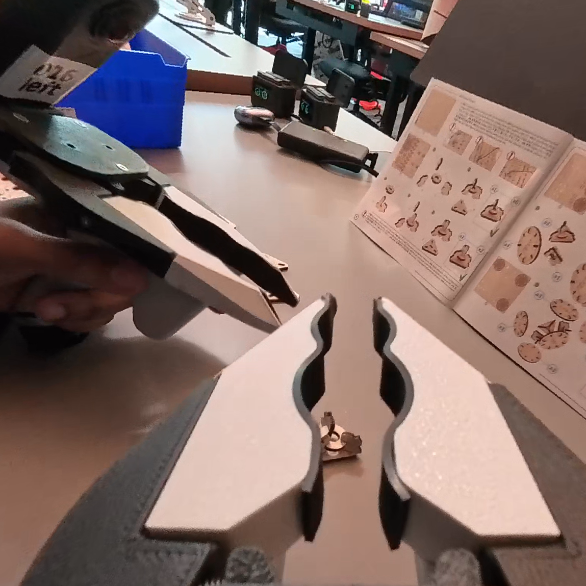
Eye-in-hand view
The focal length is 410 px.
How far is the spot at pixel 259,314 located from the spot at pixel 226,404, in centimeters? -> 13.2 centimeters or so.
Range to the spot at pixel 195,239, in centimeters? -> Depth: 26.3 centimeters.
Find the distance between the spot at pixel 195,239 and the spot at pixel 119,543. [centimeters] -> About 21.3 centimeters, straight-line.
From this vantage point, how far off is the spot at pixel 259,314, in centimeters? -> Maybe 22.0 centimeters.
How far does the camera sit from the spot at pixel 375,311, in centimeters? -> Approximately 12.5 centimeters.
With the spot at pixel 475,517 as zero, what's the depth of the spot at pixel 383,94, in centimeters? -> Around 294.9 centimeters, I think.
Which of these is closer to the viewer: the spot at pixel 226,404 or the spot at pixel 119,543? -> I'd say the spot at pixel 119,543.
